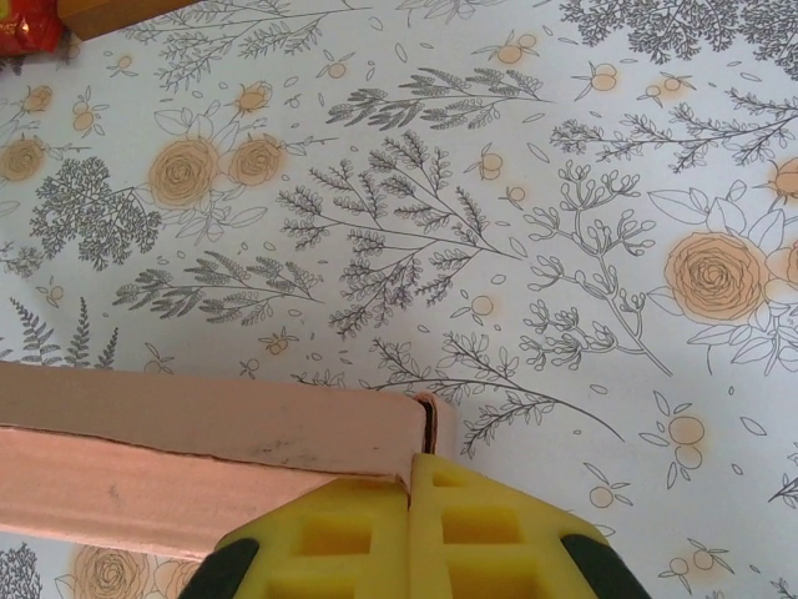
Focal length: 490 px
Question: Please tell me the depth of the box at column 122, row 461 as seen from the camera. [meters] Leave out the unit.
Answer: 0.108

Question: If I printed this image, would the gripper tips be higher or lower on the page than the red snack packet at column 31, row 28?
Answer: lower

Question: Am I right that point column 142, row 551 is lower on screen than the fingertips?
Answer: yes

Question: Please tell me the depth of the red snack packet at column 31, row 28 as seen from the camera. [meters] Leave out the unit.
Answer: 0.270

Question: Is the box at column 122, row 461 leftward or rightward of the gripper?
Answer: left

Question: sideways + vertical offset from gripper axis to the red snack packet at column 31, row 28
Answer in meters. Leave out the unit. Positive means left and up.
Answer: [0.206, 0.095]

